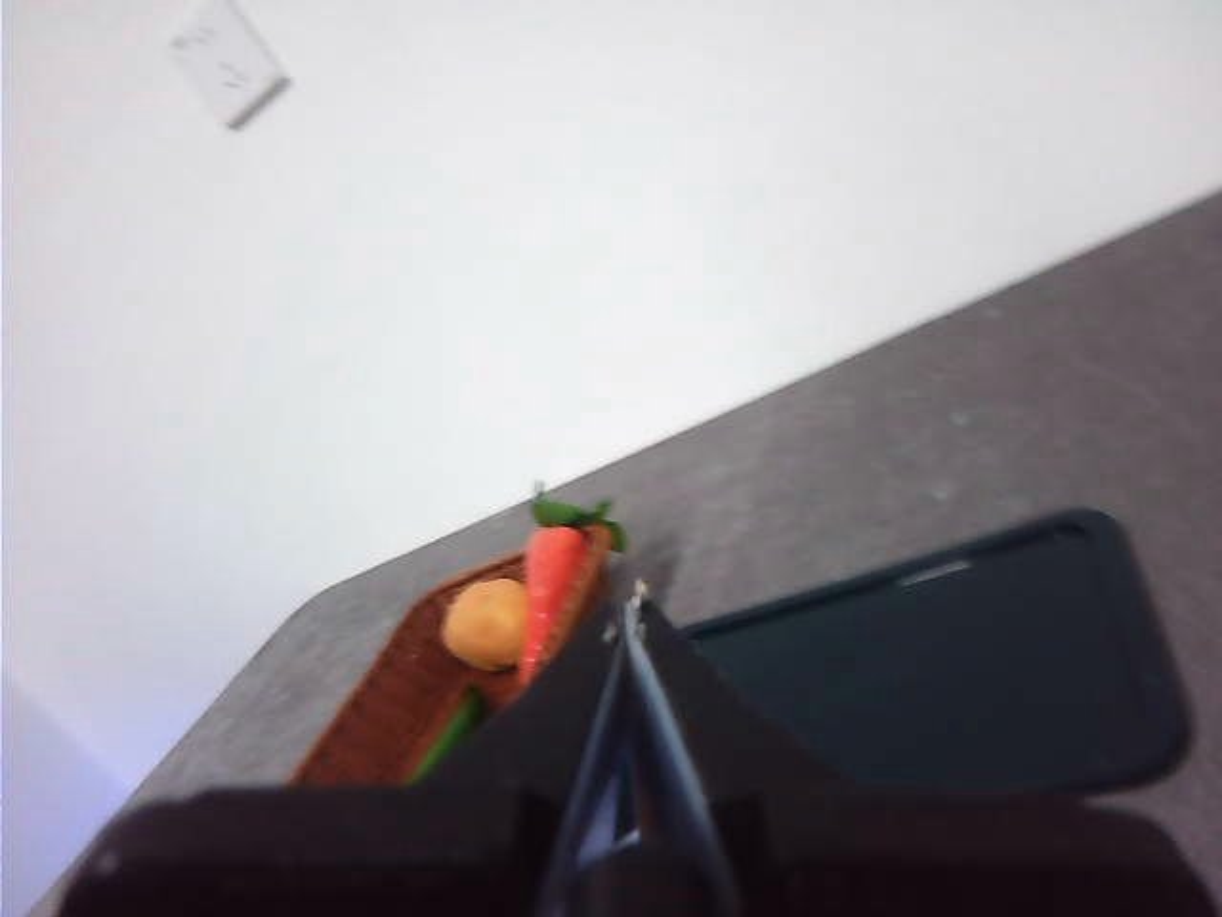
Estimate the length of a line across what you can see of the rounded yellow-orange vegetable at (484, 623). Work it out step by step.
Physical size ≈ 6.1 cm
Edges: (484, 581), (484, 669)
Apparent size = 669 - 581 = 88 px
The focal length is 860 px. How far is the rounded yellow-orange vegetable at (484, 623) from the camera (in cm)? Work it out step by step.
Depth = focal length * physical size / apparent size = 860 * 6.1 / 88 = 59.6 cm
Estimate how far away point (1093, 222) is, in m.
0.66
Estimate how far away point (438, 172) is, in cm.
77.2
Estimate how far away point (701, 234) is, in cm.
73.6
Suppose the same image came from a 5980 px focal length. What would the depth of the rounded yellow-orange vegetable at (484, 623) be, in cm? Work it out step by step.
Depth = focal length * physical size / apparent size = 5980 * 6.1 / 88 = 414.5 cm
